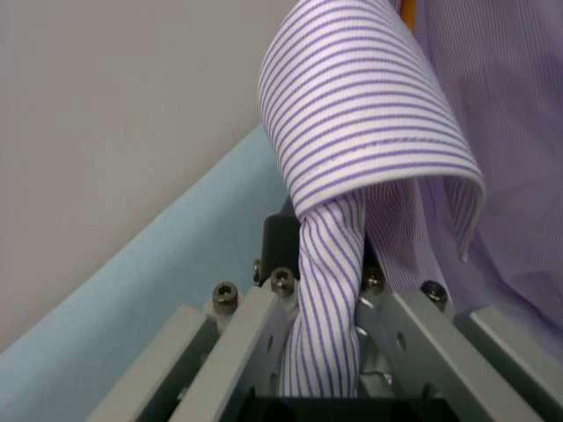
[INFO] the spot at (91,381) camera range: 464 millimetres
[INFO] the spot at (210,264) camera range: 515 millimetres
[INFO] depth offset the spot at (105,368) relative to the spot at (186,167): -102 millimetres
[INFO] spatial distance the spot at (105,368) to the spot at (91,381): 24 millimetres
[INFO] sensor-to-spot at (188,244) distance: 496 millimetres
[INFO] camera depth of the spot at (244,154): 547 millimetres
